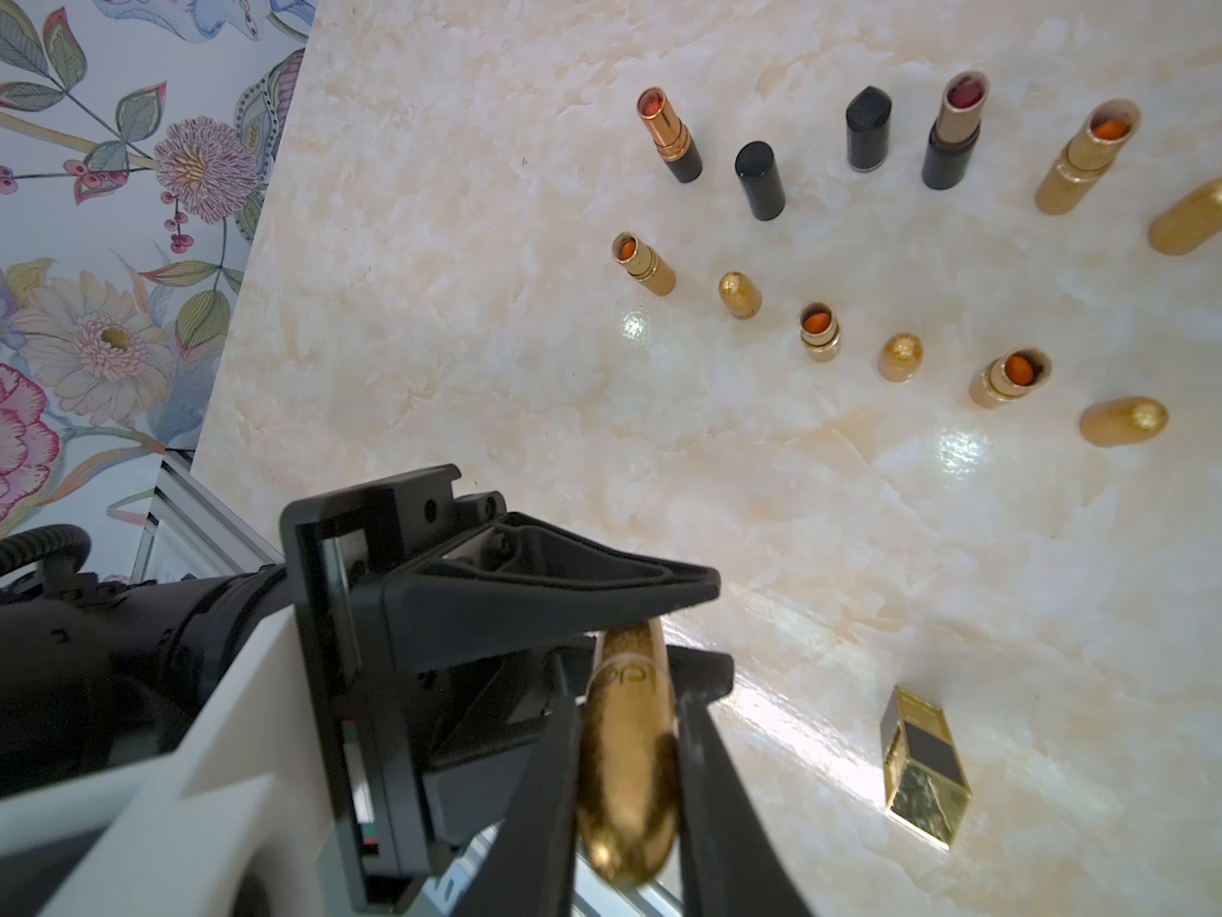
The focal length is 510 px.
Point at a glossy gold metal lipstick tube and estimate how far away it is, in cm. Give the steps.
Position in the image: (626, 756)
Opposite edges: (580, 753), (676, 753)
Apparent size = 676 − 580 = 96 px
Physical size ≈ 1.5 cm
Depth = focal length × physical size / apparent size = 510 × 1.5 / 96 = 8.0 cm
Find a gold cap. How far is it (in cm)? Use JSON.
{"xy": [1126, 422], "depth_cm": 20.7}
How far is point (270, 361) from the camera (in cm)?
49.4
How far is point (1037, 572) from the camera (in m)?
0.243
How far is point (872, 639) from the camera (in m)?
0.269
